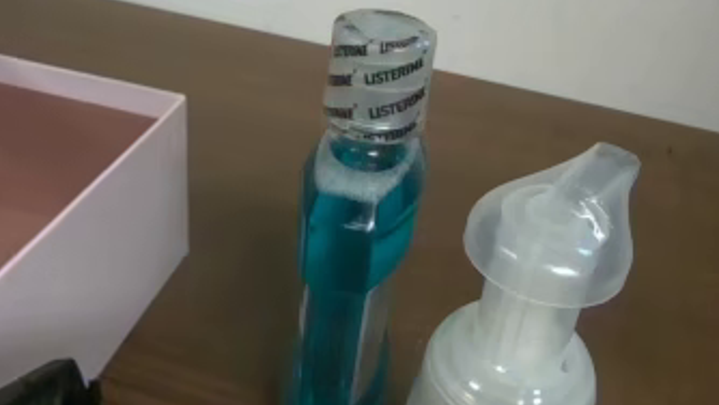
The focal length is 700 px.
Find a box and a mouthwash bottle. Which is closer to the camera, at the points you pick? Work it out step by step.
Box: at (31, 151), depth ≈ 34.7 cm
Mouthwash bottle: at (367, 164), depth ≈ 21.0 cm
Comparison: 21.0 < 34.7
Closer: mouthwash bottle
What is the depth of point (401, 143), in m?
0.215
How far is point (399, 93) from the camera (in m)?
0.204
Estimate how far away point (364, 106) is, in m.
0.204
